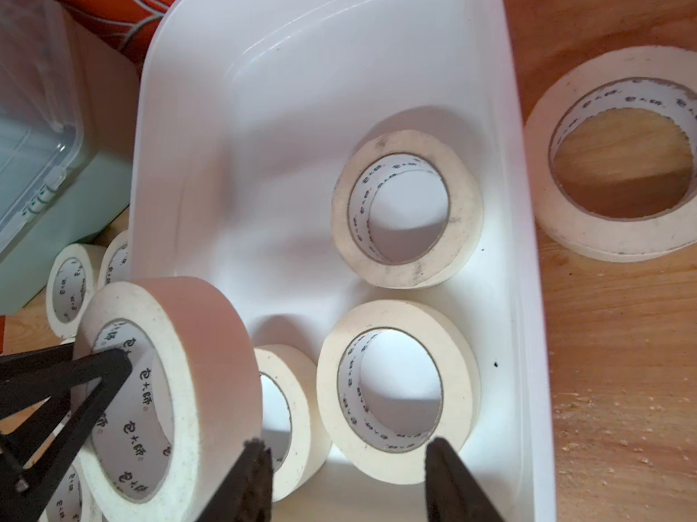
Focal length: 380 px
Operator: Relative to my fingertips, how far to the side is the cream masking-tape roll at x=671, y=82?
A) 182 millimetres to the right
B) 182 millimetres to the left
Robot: A
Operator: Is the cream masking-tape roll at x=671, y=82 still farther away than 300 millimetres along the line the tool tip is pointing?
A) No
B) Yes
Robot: A
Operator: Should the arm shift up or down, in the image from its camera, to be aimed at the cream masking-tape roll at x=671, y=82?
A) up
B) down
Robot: A
